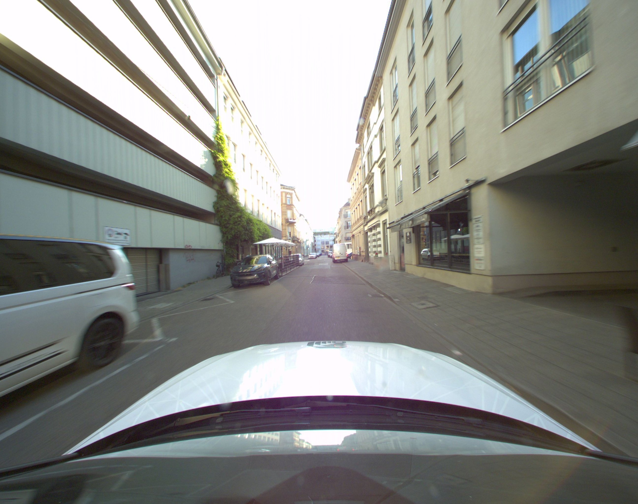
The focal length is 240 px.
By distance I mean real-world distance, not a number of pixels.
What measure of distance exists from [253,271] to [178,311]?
4208 mm

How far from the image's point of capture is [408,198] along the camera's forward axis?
12.7 meters

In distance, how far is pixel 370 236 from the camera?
2370 cm

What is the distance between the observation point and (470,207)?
7242 millimetres

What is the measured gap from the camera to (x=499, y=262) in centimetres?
653

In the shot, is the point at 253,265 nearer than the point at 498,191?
No

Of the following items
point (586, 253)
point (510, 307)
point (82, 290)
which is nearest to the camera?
point (82, 290)

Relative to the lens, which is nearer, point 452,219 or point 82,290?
point 82,290

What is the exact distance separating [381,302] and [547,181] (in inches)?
222

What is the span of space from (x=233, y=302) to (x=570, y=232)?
10301 mm

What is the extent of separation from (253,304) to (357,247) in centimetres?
2851

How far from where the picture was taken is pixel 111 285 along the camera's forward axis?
3.77 metres

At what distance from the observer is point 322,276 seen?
15706 millimetres

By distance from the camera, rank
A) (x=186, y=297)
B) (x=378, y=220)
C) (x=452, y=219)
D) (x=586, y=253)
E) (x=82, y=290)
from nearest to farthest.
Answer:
(x=82, y=290) < (x=586, y=253) < (x=186, y=297) < (x=452, y=219) < (x=378, y=220)

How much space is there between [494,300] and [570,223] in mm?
3164

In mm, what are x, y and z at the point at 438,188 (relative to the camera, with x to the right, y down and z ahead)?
(4489, -2383, 9297)

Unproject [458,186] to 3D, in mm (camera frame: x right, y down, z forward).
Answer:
(4472, -2084, 7881)

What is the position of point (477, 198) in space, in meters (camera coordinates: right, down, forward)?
(4.49, -1.48, 6.94)

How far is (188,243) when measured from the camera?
12.4 metres

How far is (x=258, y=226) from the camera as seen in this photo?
18.9 m

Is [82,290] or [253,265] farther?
[253,265]

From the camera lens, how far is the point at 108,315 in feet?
12.3

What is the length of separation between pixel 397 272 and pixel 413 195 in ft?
16.1
